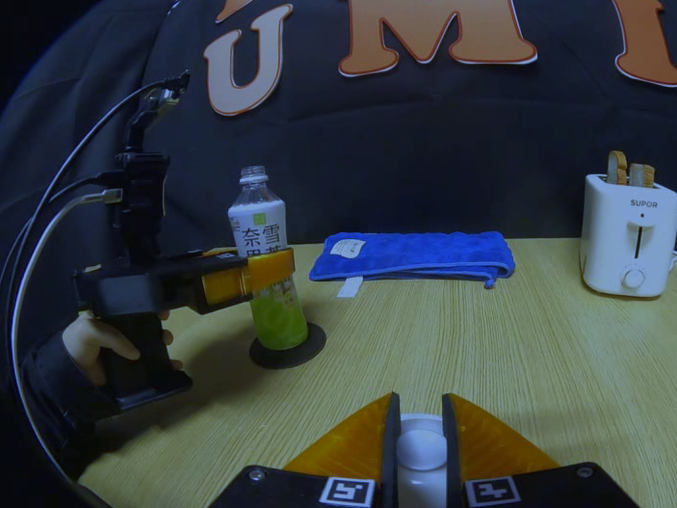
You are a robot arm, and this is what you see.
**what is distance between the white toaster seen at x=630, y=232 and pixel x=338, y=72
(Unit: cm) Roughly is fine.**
60 centimetres

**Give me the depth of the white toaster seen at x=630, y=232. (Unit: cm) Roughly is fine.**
24 centimetres

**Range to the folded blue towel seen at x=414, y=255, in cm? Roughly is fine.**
51 centimetres

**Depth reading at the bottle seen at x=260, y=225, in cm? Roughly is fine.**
27 centimetres

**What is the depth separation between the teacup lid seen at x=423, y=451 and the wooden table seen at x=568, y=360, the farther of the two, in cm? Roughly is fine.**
12 centimetres

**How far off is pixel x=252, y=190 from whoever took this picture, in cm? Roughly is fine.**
27 centimetres

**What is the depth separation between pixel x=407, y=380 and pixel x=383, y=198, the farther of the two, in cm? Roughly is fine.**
38 centimetres

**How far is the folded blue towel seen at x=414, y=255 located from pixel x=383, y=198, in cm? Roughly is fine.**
19 centimetres

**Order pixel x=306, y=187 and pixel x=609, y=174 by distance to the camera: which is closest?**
Pixel x=609, y=174

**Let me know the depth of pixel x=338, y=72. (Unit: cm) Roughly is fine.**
53 centimetres

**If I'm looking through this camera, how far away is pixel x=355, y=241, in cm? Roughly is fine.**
63 centimetres

